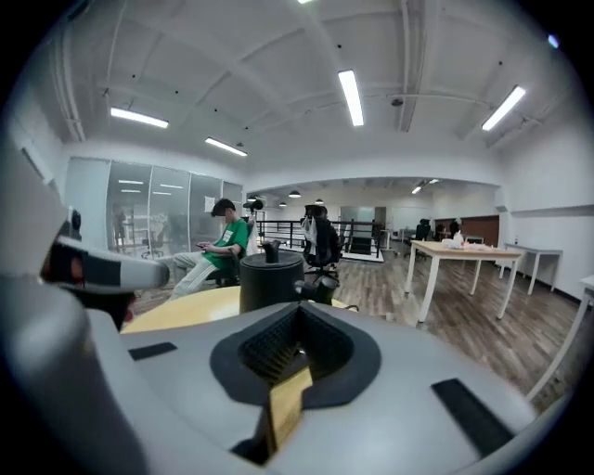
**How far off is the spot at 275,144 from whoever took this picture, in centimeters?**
around 423.7 cm

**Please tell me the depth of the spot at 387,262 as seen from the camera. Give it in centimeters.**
around 315.9 cm

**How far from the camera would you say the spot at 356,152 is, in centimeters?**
around 329.5 cm

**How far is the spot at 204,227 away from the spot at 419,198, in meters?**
around 8.211 m

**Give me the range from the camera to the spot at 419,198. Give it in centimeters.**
around 467.7 cm

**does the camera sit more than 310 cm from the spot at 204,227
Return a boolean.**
true

